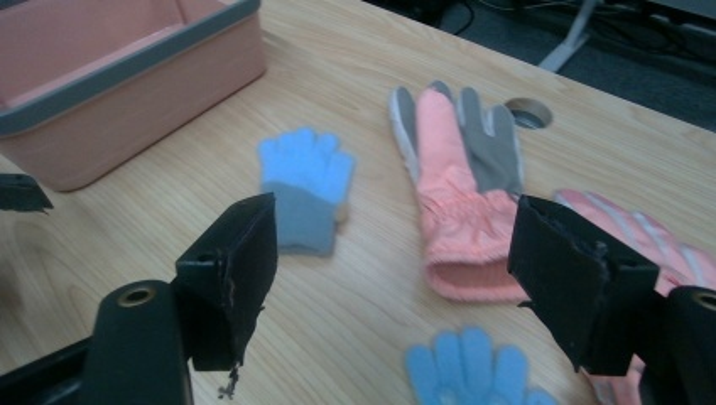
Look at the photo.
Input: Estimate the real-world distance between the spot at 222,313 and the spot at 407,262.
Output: They're about 0.218 meters apart.
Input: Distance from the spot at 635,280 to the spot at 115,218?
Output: Roughly 0.341 meters in a straight line.
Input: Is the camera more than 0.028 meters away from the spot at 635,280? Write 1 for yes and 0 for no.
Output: 1
